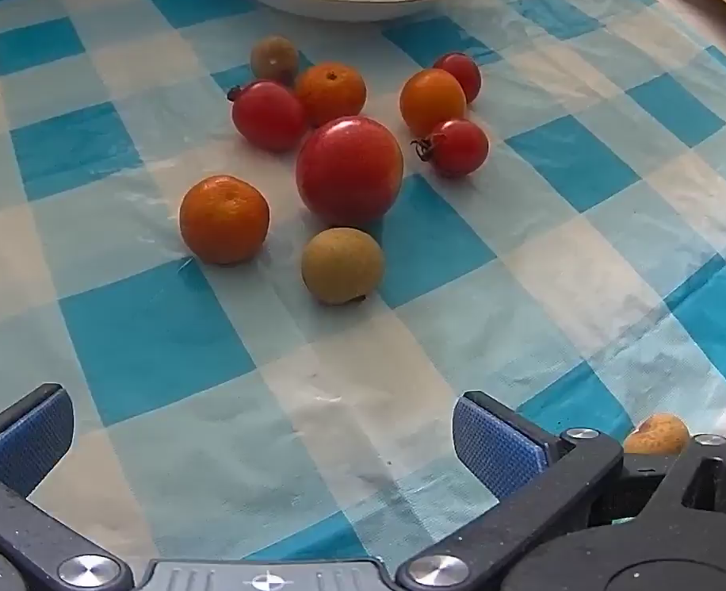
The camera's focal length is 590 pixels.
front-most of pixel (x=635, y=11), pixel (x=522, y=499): pixel (x=522, y=499)
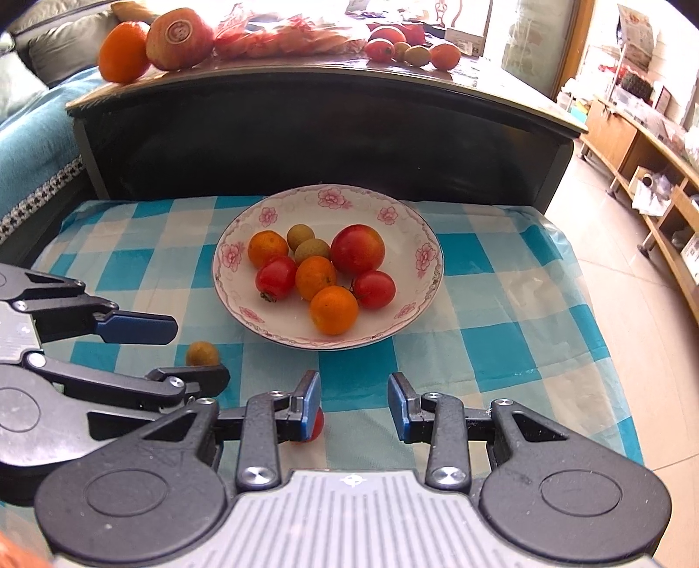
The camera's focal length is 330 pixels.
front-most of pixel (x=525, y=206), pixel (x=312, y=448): pixel (x=312, y=448)
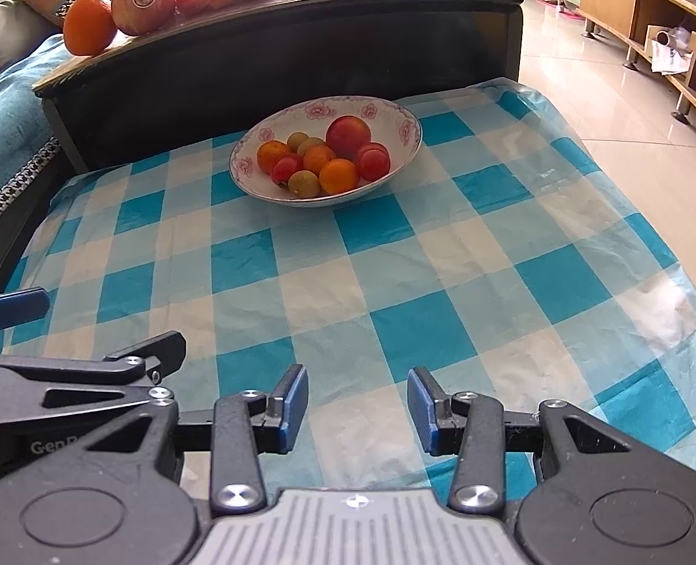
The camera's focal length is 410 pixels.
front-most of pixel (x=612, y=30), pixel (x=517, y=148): pixel (x=517, y=148)
